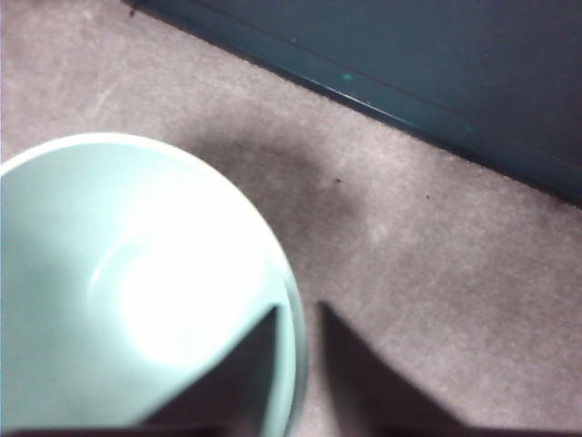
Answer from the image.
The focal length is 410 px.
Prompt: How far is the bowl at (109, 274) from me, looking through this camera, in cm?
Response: About 16.4 centimeters from the camera.

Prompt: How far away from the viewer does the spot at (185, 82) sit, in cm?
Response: About 17.6 centimeters.

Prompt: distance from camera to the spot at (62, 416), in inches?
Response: Roughly 5.6 inches from the viewpoint.

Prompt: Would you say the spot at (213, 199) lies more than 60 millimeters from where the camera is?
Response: yes

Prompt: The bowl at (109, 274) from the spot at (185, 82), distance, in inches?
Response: I'd say 3.4 inches.

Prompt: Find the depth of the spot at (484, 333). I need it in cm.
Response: 14.9 centimeters or so.

